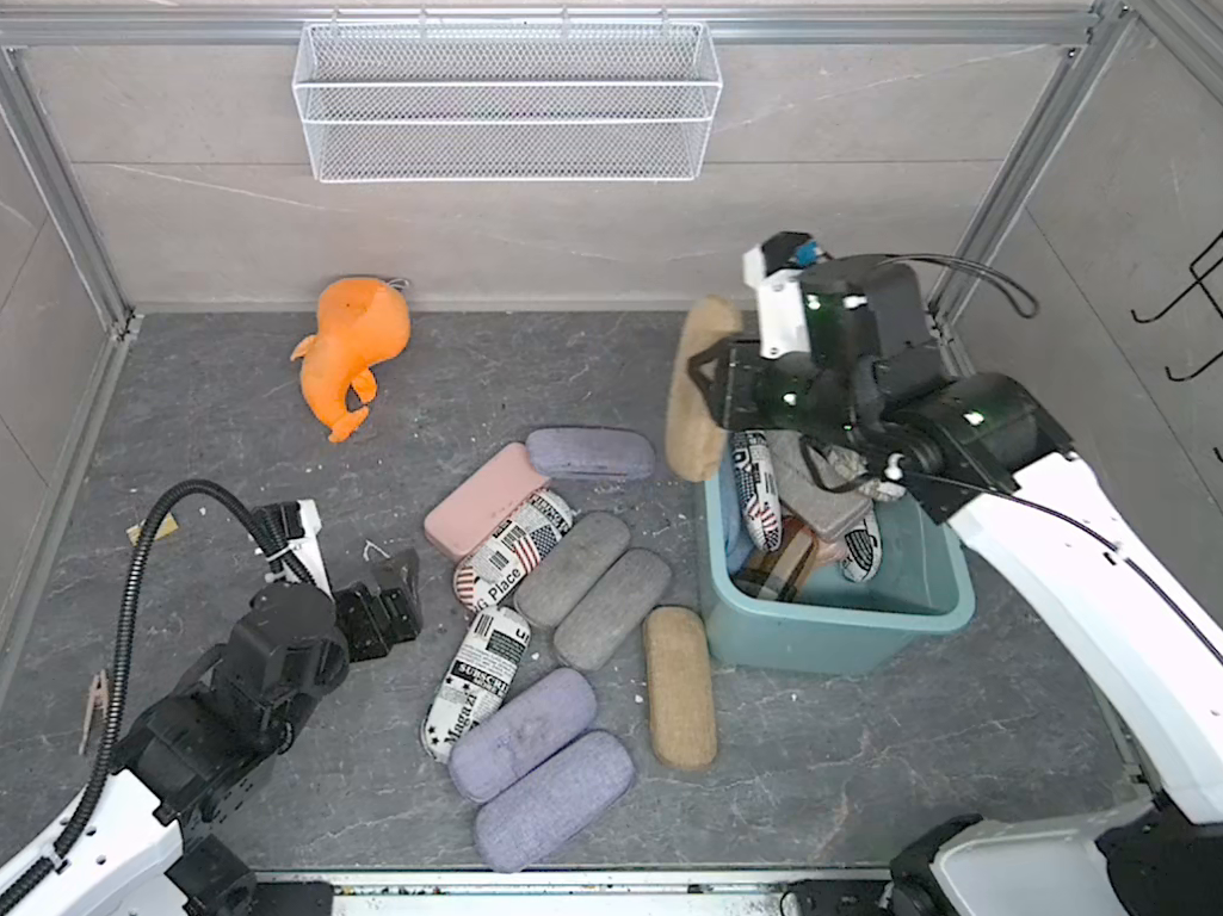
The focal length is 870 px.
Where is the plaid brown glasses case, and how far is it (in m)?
(748, 575), 0.923 m
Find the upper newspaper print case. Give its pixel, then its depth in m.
(860, 551), 0.927 m
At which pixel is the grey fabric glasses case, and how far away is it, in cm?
(591, 542), 96.2 cm
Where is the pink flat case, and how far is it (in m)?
(514, 475), 1.024 m
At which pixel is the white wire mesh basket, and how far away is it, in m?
(388, 111), 0.901 m
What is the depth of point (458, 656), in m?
0.879
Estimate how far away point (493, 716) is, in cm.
83.4
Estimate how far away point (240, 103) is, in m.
1.020
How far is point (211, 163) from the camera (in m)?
1.087
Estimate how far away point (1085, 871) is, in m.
0.507
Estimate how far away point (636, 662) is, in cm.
90.3
